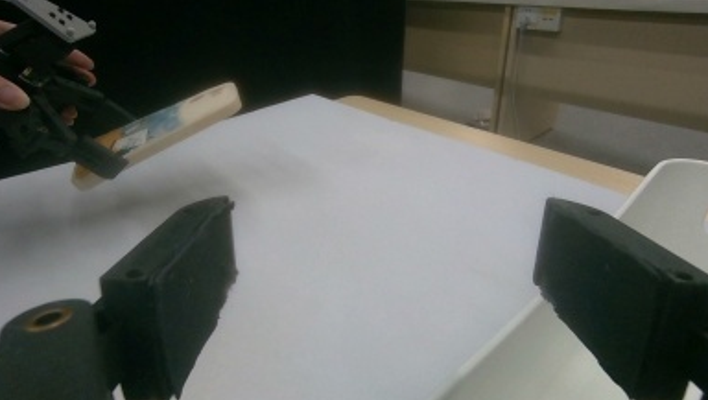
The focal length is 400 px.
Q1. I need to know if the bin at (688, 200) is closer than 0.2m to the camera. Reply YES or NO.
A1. NO

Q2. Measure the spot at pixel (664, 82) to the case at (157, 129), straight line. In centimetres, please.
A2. Just about 160cm.

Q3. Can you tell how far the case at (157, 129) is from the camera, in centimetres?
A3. Maybe 37cm.

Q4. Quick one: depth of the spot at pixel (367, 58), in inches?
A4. 61in from the camera.

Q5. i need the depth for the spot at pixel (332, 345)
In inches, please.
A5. Approximately 10in.

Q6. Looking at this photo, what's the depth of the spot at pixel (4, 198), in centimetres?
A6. 43cm, roughly.

